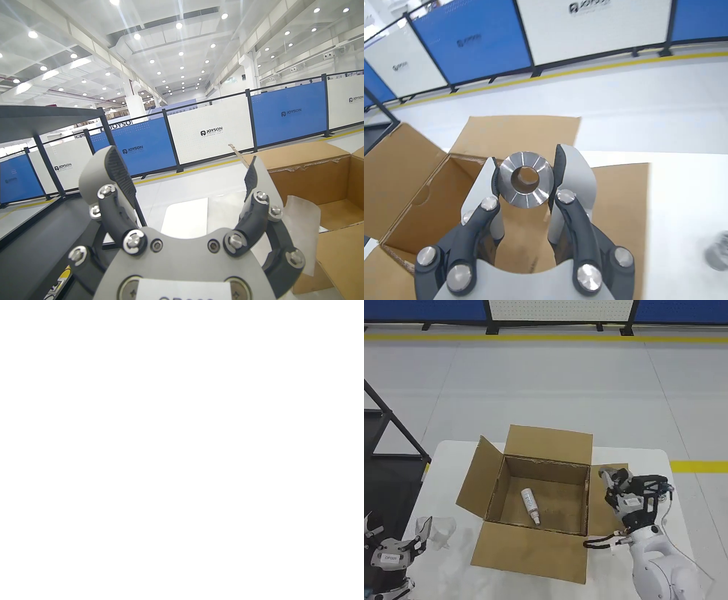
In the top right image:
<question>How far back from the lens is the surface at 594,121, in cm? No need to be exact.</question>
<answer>152 cm</answer>
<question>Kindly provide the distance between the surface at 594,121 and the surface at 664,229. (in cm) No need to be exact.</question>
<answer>123 cm</answer>
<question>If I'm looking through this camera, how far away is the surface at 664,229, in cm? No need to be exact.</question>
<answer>35 cm</answer>
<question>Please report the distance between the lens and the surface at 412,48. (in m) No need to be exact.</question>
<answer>2.32 m</answer>
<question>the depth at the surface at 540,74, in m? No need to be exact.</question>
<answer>2.41 m</answer>
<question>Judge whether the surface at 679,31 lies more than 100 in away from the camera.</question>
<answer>no</answer>
